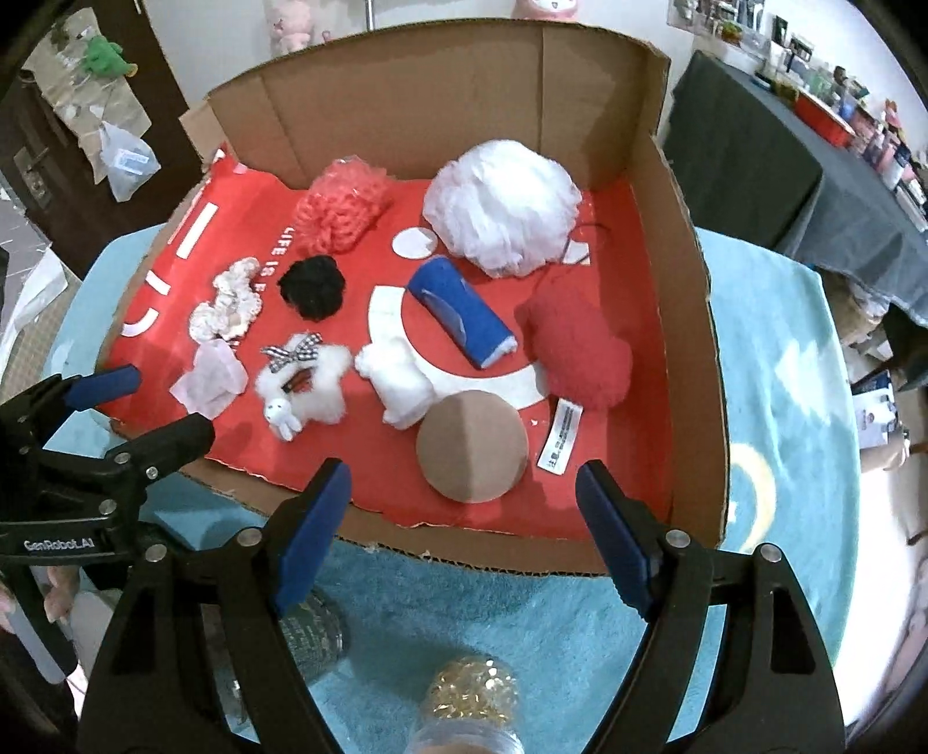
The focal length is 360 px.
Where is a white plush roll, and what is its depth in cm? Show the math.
Location: (398, 380)
Opposite edges: (376, 392), (418, 368)
Size in the image = √((418 - 376)² + (392 - 368)²) = 48 px
Real size ≈ 2.4 cm
Depth = focal length × real size / size in the image = 360 × 2.4 / 48 = 18.0 cm
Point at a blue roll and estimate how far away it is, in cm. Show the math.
Location: (461, 314)
Opposite edges: (443, 328), (480, 297)
Size in the image = √((480 - 443)² + (328 - 297)²) = 48 px
Real size ≈ 2.7 cm
Depth = focal length × real size / size in the image = 360 × 2.7 / 48 = 20.3 cm
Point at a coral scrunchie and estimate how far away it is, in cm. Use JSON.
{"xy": [343, 209], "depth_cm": 20.3}
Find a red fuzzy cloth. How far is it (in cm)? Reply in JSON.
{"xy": [580, 345], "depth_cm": 16.3}
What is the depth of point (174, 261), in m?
0.217
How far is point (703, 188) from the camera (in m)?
0.671
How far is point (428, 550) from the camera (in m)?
0.121
